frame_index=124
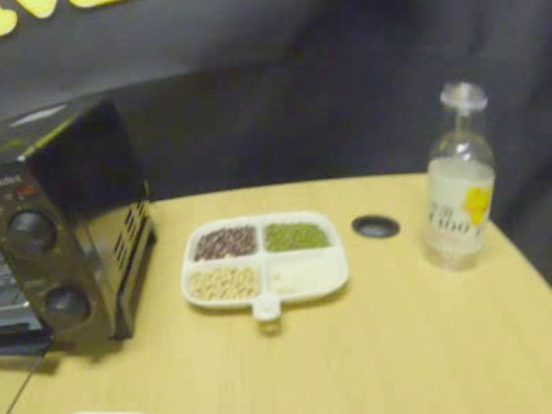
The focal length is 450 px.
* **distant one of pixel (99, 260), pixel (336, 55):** pixel (336, 55)
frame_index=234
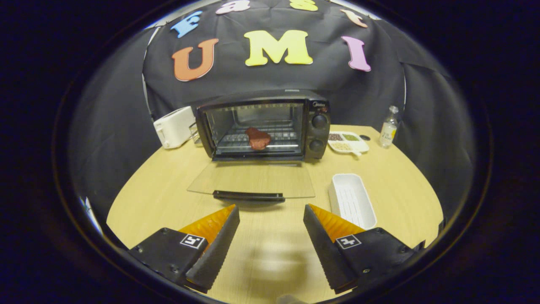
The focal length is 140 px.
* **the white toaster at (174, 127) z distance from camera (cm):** 46.1
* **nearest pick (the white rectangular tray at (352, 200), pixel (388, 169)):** white rectangular tray at (352, 200)
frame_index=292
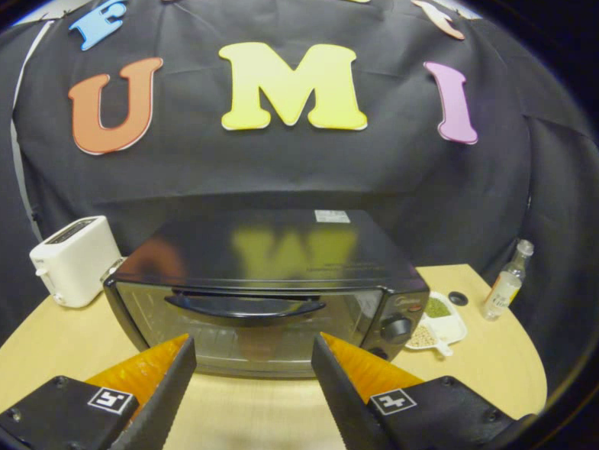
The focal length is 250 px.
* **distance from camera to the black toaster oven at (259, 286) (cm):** 19.9
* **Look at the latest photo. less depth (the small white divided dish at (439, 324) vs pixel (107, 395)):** pixel (107, 395)
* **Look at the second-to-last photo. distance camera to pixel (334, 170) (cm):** 35.1
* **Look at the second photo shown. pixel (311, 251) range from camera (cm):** 15.6
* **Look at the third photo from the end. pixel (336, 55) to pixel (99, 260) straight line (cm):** 52.3
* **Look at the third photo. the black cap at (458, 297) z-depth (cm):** 44.4
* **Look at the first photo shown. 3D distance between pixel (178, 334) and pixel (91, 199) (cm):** 15.5
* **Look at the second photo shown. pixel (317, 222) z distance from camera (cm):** 10.1
